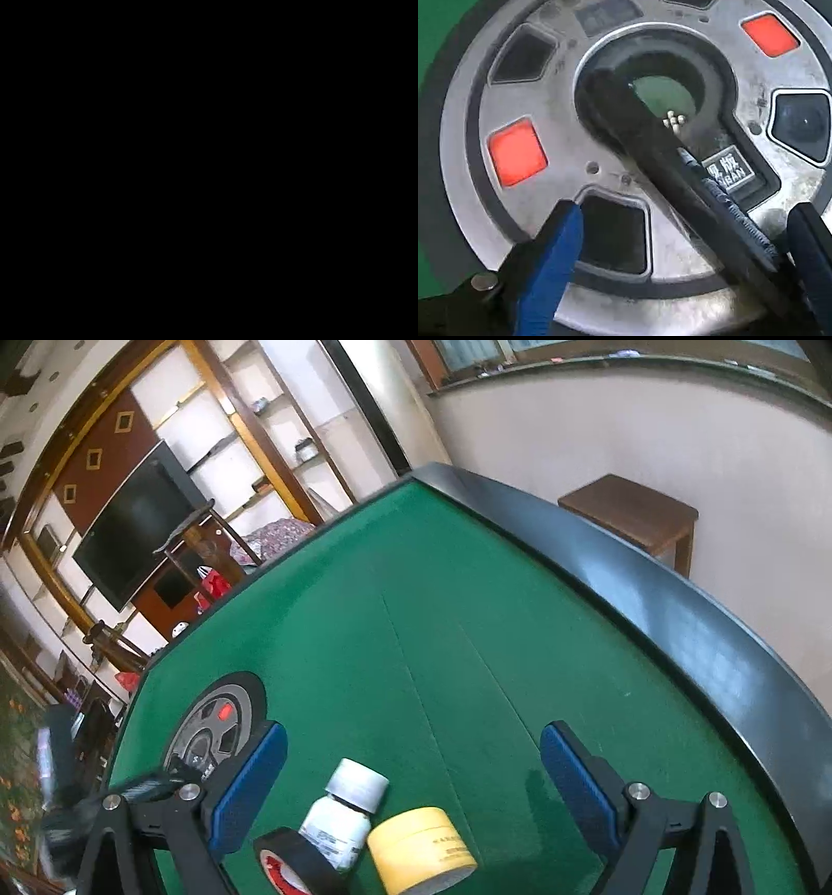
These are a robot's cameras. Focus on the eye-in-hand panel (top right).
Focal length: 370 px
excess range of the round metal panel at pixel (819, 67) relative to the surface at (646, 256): 2.5 cm
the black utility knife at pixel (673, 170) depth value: 12.5 cm
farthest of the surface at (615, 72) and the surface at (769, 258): the surface at (615, 72)
